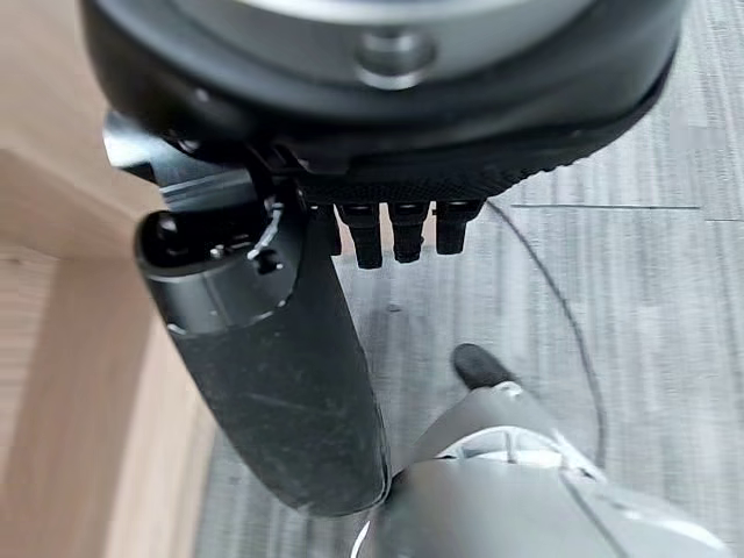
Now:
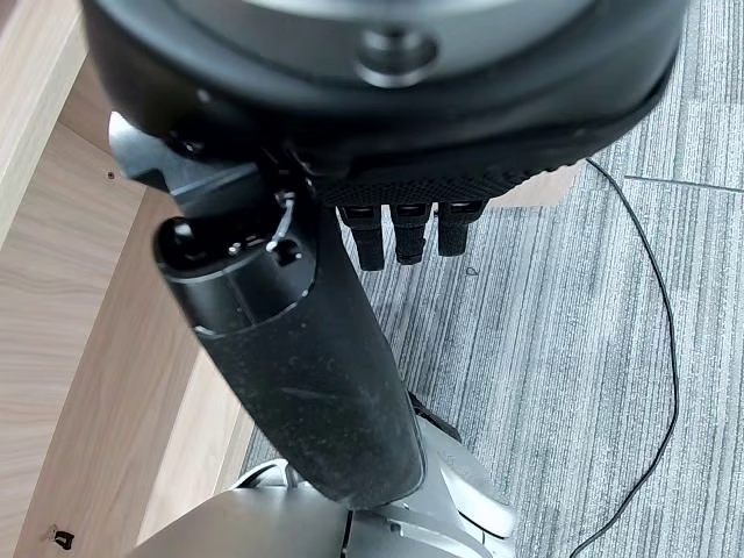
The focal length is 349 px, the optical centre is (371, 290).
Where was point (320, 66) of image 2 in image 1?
on the gripper
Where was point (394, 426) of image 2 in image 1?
on the gripper
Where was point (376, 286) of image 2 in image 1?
hidden
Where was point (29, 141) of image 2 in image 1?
out of view
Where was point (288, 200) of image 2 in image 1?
on the gripper
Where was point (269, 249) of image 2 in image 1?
moved
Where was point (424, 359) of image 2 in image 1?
hidden
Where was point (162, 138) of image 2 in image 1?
on the gripper
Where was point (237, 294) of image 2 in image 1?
on the gripper
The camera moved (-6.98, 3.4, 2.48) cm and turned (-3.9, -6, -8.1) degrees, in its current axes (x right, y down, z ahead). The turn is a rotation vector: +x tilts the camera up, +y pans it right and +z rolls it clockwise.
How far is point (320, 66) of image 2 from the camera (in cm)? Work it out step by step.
Match in image 1: it moves with the camera, so can't triangulate
Depth by eye ≈ 4.7 cm
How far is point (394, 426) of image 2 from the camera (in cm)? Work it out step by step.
Match in image 1: it moves with the camera, so can't triangulate
Depth by eye ≈ 10.8 cm
